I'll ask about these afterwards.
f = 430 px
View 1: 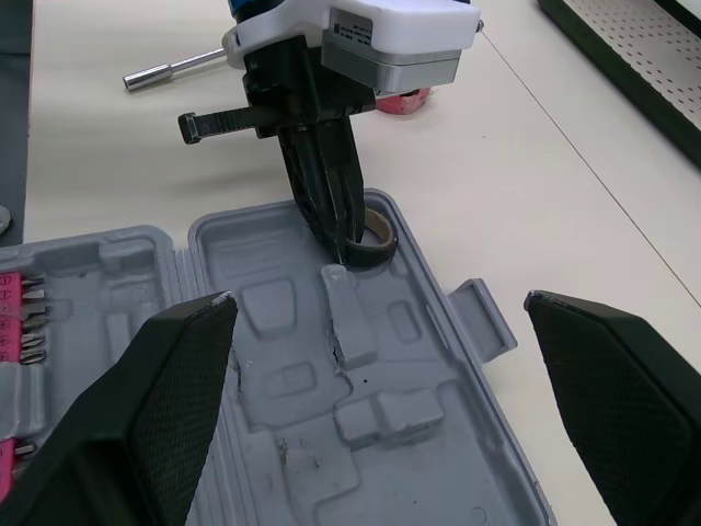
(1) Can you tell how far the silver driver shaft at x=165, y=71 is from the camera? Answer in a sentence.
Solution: The silver driver shaft at x=165, y=71 appears at a camera distance of 30.6cm.
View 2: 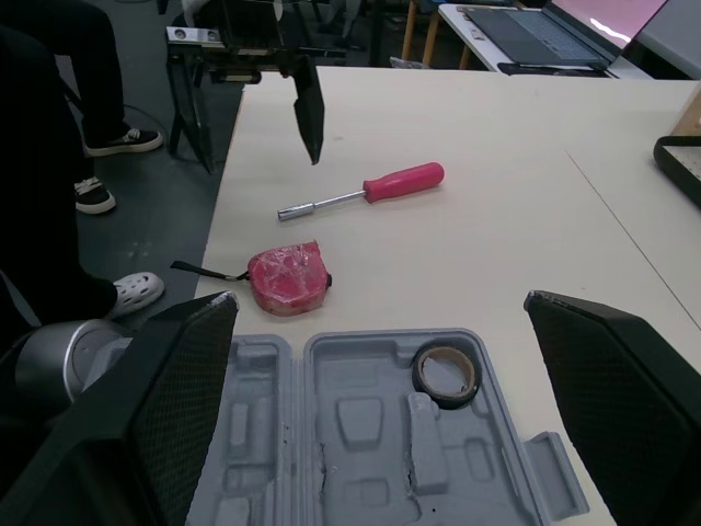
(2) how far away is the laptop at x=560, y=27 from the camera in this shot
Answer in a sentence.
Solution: The camera sees the laptop at x=560, y=27 at a depth of 109.1cm.
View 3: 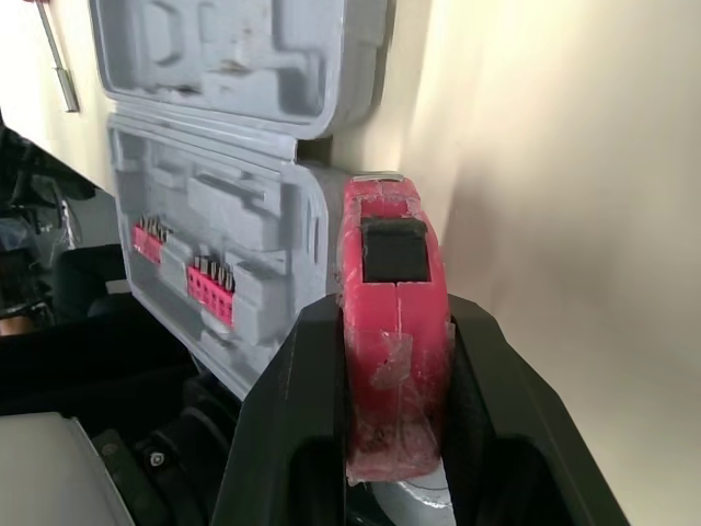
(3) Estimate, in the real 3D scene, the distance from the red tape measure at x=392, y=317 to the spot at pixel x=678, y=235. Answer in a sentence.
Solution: The 3D distance between the red tape measure at x=392, y=317 and the spot at pixel x=678, y=235 comes to 6.7cm.
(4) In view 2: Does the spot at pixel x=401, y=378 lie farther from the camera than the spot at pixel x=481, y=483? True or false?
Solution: True
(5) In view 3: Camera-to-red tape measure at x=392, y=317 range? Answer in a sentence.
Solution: The distance from the camera to the red tape measure at x=392, y=317 comes out to 6.7cm.
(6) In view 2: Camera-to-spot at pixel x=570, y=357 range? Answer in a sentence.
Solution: The range from the camera to the spot at pixel x=570, y=357 is 8.5cm.
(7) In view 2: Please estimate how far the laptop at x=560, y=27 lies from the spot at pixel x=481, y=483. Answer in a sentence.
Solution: The laptop at x=560, y=27 and the spot at pixel x=481, y=483 sit about 122.0cm from each other.
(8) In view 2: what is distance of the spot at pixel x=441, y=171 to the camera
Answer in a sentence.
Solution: The spot at pixel x=441, y=171 sits 42.5cm from the camera.
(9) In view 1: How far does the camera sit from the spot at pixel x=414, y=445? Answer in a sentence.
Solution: The distance from the camera to the spot at pixel x=414, y=445 comes out to 19.7cm.
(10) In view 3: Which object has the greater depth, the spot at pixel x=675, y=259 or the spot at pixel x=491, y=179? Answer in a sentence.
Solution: Of the spot at pixel x=675, y=259 and the spot at pixel x=491, y=179, the more distant from the viewpoint is the spot at pixel x=491, y=179.
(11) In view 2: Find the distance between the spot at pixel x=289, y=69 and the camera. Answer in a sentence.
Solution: From the look of it, the spot at pixel x=289, y=69 is 29.1cm from the camera.
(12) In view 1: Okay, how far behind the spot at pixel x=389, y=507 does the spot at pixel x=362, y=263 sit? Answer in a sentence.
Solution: The offset in depth of the spot at pixel x=362, y=263 relative to the spot at pixel x=389, y=507 is 5.3cm.
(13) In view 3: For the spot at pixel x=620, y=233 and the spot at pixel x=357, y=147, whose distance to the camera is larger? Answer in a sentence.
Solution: Ranking the spot at pixel x=620, y=233 and the spot at pixel x=357, y=147 by depth, the farther comes out as the spot at pixel x=357, y=147.
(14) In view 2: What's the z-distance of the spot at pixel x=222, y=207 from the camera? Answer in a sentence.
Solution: The scene depth at the spot at pixel x=222, y=207 is 39.2cm.
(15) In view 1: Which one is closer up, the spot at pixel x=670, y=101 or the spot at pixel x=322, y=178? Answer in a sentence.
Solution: Of the spot at pixel x=670, y=101 and the spot at pixel x=322, y=178, the one in front from the camera's view is the spot at pixel x=322, y=178.
